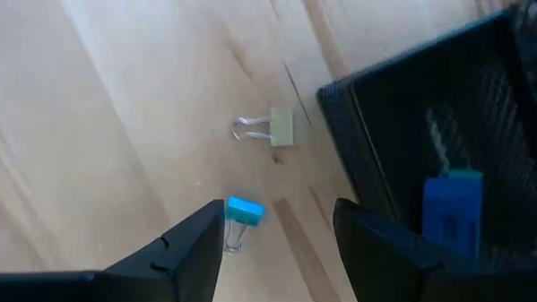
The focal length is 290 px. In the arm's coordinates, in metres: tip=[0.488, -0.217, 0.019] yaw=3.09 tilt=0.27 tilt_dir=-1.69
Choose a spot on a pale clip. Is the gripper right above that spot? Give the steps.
Pale clip: pixel (272, 127)
Where the gripper would land: (279, 201)
Error right in the image ≈ -0.003 m
Error up in the image ≈ 0.031 m
Image right, in the arm's axes = (cos(yaw), sin(yaw)) = (cos(3.09), sin(3.09)) = (-0.999, 0.052)
Image up, in the arm's axes = (-sin(yaw), cos(yaw)) = (-0.052, -0.999)
Move = error right · image right + error up · image up = -0.003 · (-0.999, 0.052) + 0.031 · (-0.052, -0.999) = (0.001, -0.031) m
New position = tip + move = (0.488, -0.217) + (0.001, -0.031) = (0.489, -0.248) m
Distance to move = √(0.001² + (-0.031)²) = 0.031 m
Lined up (within 0.02 m)? 0.031 ≥ 0.02, so no
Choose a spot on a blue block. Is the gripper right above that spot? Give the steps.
Blue block: pixel (451, 211)
Where the gripper would land: (279, 201)
Error right in the image ≈ 0.070 m
Error up in the image ≈ -0.002 m
Image right, in the arm's axes = (cos(yaw), sin(yaw)) = (cos(3.09), sin(3.09)) = (-0.999, 0.052)
Image up, in the arm's axes = (-sin(yaw), cos(yaw)) = (-0.052, -0.999)
Move = error right · image right + error up · image up = 0.070 · (-0.999, 0.052) + (-0.002) · (-0.052, -0.999) = (-0.070, 0.006) m
New position = tip + move = (0.488, -0.217) + (-0.070, 0.006) = (0.418, -0.211) m
Distance to move = √((-0.070)² + 0.006²) = 0.070 m
Lined up (within 0.02 m)? 0.070 ≥ 0.02, so no
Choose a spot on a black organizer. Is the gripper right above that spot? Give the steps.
Black organizer: pixel (429, 134)
Where the gripper would land: (279, 201)
Error right in the image ≈ 0.065 m
Error up in the image ≈ 0.028 m
Image right, in the arm's axes = (cos(yaw), sin(yaw)) = (cos(3.09), sin(3.09)) = (-0.999, 0.052)
Image up, in the arm's axes = (-sin(yaw), cos(yaw)) = (-0.052, -0.999)
Move = error right · image right + error up · image up = 0.065 · (-0.999, 0.052) + 0.028 · (-0.052, -0.999) = (-0.066, -0.025) m
New position = tip + move = (0.488, -0.217) + (-0.066, -0.025) = (0.422, -0.242) m
Distance to move = √((-0.066)² + (-0.025)²) = 0.071 m
Lined up (within 0.02 m)? 0.071 ≥ 0.02, so no
